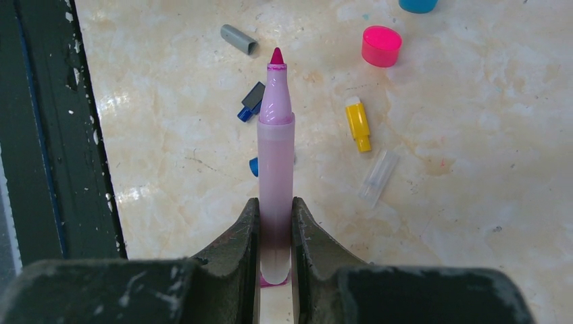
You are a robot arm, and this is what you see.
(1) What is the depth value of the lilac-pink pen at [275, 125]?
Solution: 10.5 centimetres.
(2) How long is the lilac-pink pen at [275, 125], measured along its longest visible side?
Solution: 10.1 centimetres.
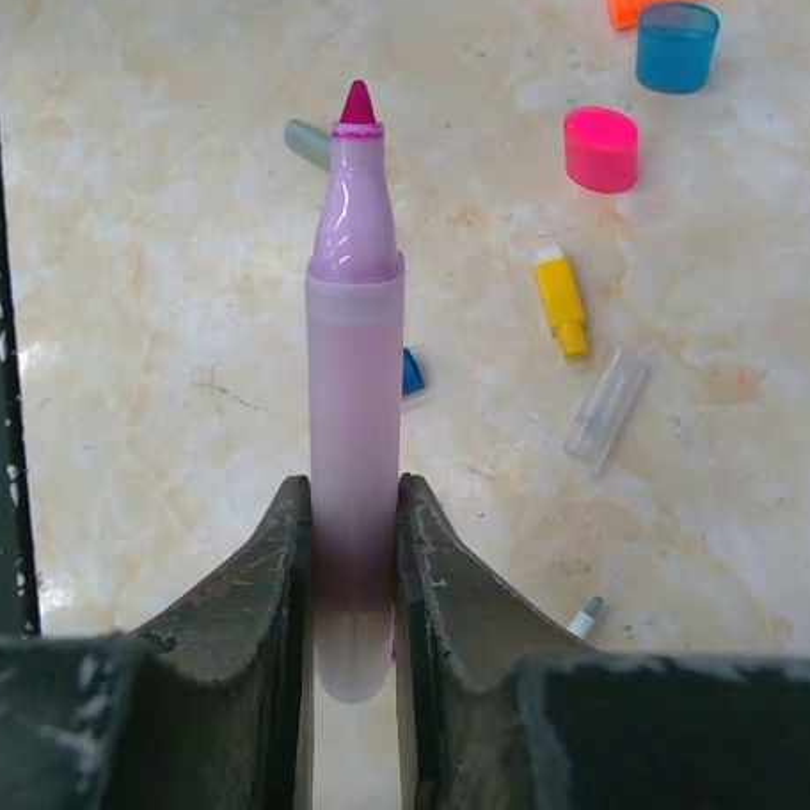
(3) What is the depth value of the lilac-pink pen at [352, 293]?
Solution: 10.5 centimetres.
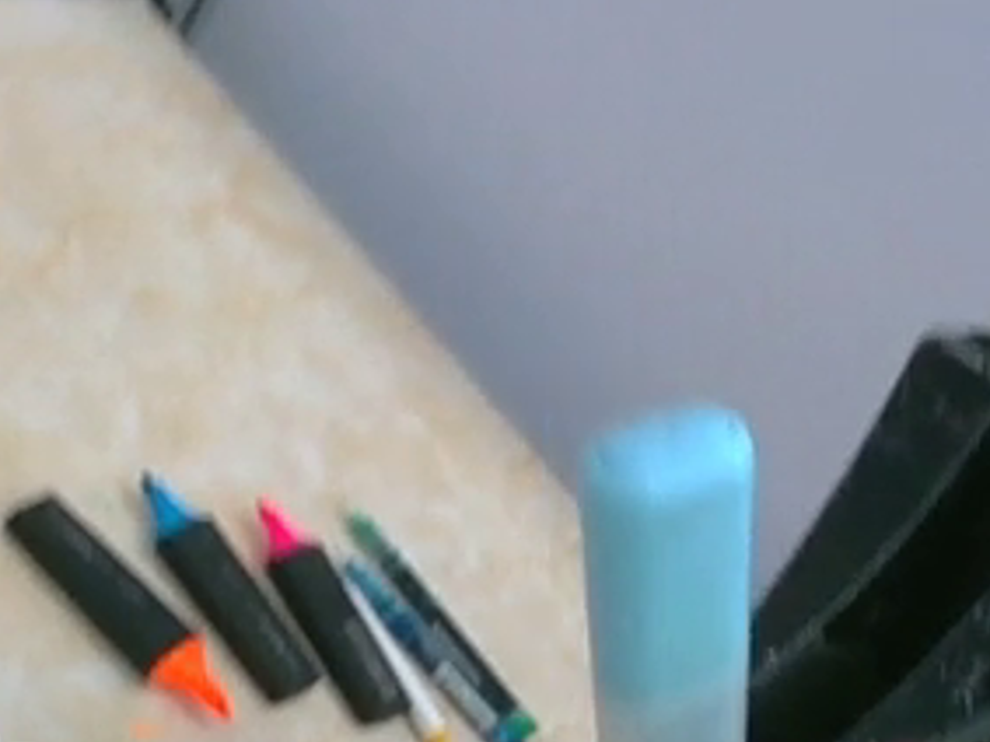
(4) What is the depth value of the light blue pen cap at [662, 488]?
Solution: 19.2 centimetres.
